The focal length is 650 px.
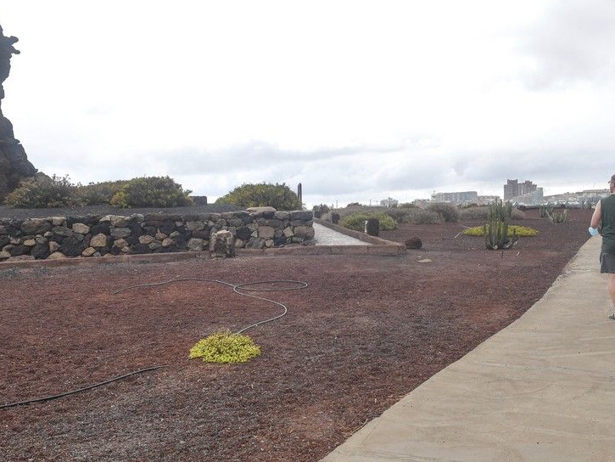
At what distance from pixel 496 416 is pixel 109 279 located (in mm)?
9752

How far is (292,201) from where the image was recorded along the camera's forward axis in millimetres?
22897

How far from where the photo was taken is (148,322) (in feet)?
28.6

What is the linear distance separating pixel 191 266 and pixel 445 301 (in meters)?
6.83

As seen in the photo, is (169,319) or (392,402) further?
(169,319)

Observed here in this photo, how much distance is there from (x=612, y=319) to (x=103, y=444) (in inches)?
249

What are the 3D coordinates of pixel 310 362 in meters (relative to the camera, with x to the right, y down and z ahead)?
(0.02, 1.31, 6.46)

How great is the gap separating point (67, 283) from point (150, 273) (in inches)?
70.5

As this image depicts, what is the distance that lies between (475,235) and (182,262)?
1346 centimetres

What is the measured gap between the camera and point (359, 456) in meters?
3.89

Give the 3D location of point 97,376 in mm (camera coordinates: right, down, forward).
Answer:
(-1991, 1383, 6077)

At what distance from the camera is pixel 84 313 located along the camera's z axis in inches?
366

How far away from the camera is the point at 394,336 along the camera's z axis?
25.0 ft

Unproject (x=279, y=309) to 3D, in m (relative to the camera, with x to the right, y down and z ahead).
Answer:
(-0.42, 1.17, 9.63)

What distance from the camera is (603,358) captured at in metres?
6.18

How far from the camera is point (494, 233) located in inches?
776

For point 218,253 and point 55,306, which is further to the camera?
point 218,253

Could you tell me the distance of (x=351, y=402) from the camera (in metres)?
5.16

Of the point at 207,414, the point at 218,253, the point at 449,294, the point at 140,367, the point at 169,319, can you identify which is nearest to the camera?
the point at 207,414

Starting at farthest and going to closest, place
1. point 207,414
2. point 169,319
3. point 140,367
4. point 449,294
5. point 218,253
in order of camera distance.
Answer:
1. point 218,253
2. point 449,294
3. point 169,319
4. point 140,367
5. point 207,414

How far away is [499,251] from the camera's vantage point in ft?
61.6

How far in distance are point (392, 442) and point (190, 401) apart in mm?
1874
